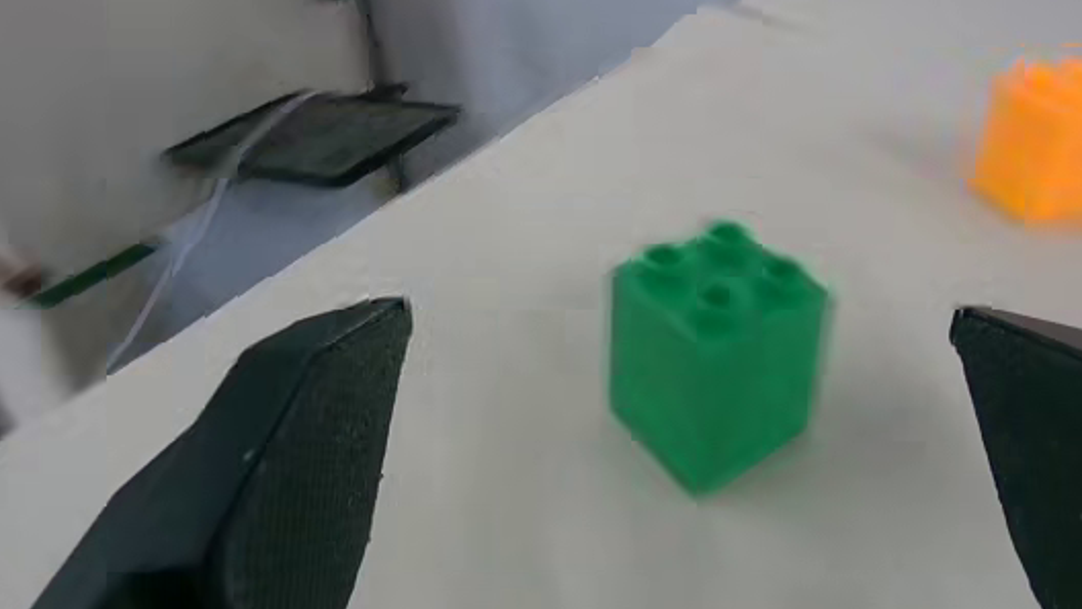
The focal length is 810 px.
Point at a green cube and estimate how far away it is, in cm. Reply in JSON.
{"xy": [718, 349], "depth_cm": 14.7}
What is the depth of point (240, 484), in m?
0.061
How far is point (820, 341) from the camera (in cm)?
16.6
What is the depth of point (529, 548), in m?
0.153
